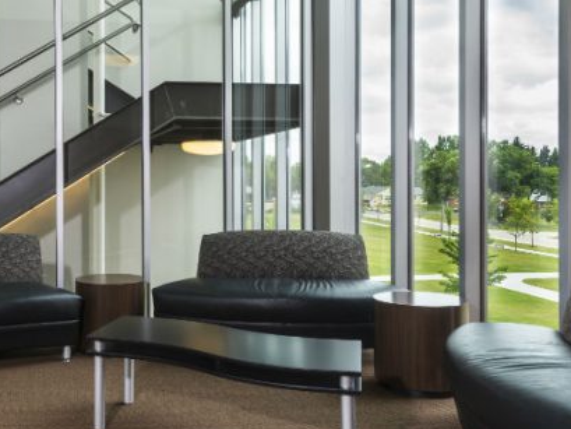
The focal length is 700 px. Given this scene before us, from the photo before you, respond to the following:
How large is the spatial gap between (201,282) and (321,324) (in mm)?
944

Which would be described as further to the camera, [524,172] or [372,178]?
[372,178]

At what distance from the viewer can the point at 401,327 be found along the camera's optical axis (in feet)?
13.2

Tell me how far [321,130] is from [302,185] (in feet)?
1.66

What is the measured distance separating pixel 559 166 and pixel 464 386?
5.56ft

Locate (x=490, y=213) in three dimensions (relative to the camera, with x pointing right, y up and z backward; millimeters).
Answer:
(1236, 7, -4540)

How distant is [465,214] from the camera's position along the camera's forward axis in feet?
15.2

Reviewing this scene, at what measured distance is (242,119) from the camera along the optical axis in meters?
6.14

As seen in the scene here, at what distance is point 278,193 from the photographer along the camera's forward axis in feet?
20.8

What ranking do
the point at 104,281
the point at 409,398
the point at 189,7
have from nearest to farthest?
1. the point at 409,398
2. the point at 104,281
3. the point at 189,7

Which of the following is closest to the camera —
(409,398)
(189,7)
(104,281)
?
(409,398)

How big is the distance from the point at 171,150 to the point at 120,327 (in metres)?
2.69

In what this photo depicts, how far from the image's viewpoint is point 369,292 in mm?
4754

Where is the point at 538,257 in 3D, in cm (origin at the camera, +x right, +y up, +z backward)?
(140, -25, -420)

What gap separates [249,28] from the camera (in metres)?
6.19

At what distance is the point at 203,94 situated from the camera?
6.01 meters

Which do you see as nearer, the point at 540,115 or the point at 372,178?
the point at 540,115

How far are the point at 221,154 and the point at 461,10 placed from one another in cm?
232

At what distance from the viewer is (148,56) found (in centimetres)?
583

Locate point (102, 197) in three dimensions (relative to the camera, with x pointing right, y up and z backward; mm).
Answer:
(-1551, 144, -5778)

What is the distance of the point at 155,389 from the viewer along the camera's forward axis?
13.1 feet

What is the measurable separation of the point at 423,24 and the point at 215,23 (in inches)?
72.0

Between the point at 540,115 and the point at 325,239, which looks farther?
the point at 325,239
